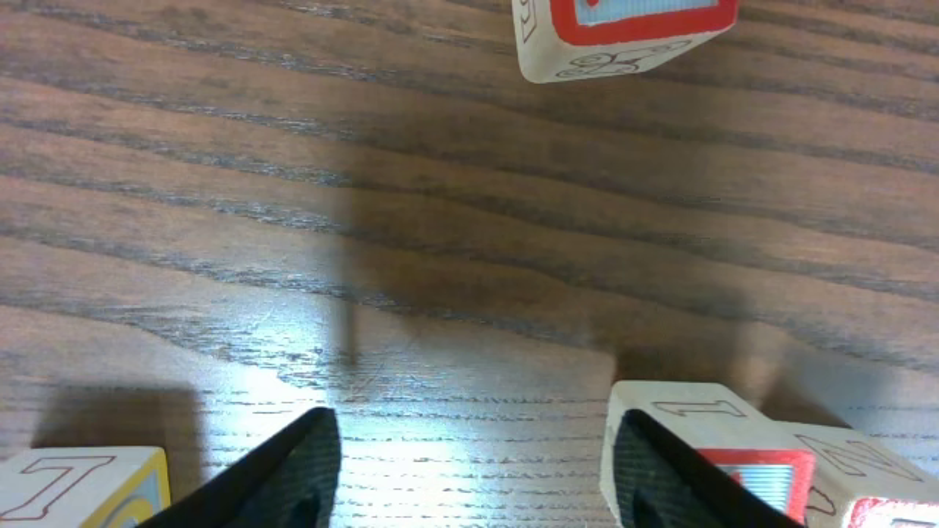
(1) How far is it from the fingertips to the cube near (69,486)? [millimeters]
Solution: about 80mm
(2) Looking at this frame, how far are the fingertips from the plain pale block near (738,439)? [millimeters]
Solution: about 53mm
